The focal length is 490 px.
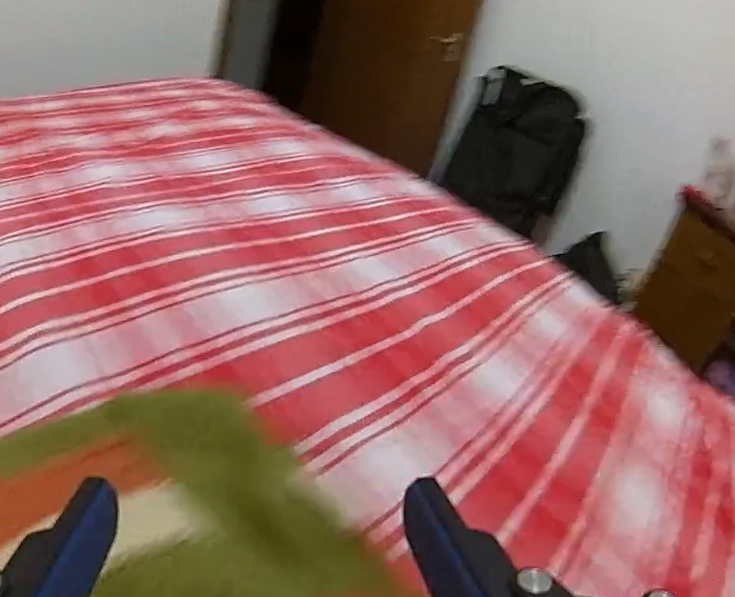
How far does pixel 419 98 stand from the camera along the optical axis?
7.502 ft

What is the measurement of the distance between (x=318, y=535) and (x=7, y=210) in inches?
17.43

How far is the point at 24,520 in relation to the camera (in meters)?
0.150

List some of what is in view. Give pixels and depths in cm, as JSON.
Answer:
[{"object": "brown door", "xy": [397, 9], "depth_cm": 219.5}, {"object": "black bag", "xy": [516, 144], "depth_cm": 194.8}]

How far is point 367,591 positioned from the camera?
0.603ft

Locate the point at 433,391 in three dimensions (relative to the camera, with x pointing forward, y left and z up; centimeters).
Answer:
(35.8, -5.1, -6.8)

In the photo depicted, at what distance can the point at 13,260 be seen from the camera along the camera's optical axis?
0.325 meters

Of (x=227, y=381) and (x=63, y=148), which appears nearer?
(x=227, y=381)

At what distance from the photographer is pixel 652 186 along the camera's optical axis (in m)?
1.687

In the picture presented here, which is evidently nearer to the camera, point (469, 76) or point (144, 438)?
point (144, 438)

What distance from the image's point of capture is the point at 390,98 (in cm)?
239.1

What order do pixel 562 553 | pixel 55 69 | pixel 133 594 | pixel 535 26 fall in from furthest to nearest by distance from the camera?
pixel 535 26 → pixel 55 69 → pixel 562 553 → pixel 133 594

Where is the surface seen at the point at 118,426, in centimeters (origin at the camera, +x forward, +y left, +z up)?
(21.4, 12.5, -6.4)

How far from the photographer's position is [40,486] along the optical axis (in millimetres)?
169

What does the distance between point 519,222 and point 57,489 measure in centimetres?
200.6

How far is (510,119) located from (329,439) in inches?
79.60

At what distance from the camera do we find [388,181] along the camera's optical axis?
779 mm

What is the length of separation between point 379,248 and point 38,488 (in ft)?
1.412
